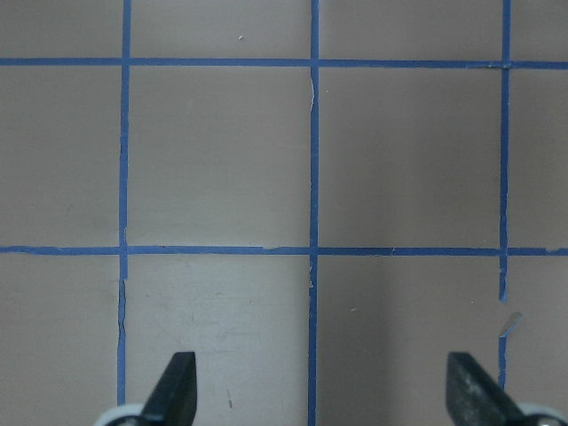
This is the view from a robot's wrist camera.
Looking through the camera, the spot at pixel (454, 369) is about 14 centimeters away.
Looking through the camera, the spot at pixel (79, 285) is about 52 centimeters away.
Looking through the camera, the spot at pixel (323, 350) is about 53 centimeters away.
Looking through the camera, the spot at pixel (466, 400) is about 13 centimeters away.
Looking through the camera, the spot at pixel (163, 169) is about 51 centimeters away.
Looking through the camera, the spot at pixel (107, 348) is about 52 centimeters away.
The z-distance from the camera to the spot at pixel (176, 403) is 12 centimeters.
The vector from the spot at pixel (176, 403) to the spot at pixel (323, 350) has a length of 43 centimeters.
